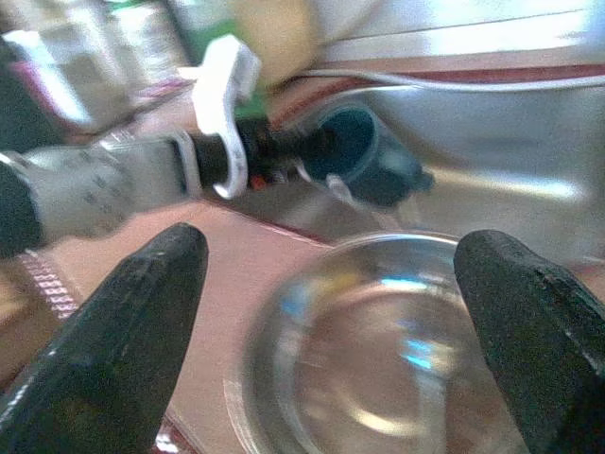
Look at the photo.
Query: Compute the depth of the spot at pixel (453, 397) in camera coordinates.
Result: 16.2 centimeters
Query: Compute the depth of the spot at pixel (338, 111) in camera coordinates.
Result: 34.4 centimeters
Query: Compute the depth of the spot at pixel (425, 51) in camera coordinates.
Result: 54.0 centimeters
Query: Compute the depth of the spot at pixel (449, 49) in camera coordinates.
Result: 51.8 centimeters
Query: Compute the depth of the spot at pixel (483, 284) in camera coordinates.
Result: 8.5 centimeters
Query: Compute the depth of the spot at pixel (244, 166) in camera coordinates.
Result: 29.1 centimeters
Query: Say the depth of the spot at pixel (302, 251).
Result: 27.6 centimeters
